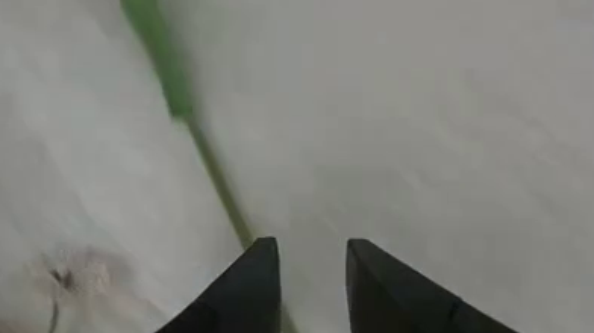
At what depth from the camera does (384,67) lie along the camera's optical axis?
0.173 m

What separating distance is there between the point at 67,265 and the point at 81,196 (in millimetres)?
27

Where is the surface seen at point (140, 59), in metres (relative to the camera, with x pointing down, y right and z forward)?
(-0.040, -0.059, 0.182)

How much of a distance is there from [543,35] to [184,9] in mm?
126

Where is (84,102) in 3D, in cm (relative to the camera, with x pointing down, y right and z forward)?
(-2.5, -8.2, 18.4)

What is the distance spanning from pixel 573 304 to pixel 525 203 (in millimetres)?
35

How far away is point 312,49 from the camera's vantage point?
0.176 m

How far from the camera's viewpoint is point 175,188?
177 millimetres

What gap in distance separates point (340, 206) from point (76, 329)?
0.107m

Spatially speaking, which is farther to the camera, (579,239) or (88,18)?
(88,18)

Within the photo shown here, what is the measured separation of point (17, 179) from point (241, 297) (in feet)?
0.489

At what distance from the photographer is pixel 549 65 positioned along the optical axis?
6.60 inches

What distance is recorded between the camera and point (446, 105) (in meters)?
0.170

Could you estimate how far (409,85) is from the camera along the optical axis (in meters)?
0.172

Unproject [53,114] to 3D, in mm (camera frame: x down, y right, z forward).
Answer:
(-20, -94, 184)

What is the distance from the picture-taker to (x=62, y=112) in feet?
0.604

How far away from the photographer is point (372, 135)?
6.76 inches

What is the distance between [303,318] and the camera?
0.556 ft

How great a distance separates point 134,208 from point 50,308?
0.162ft
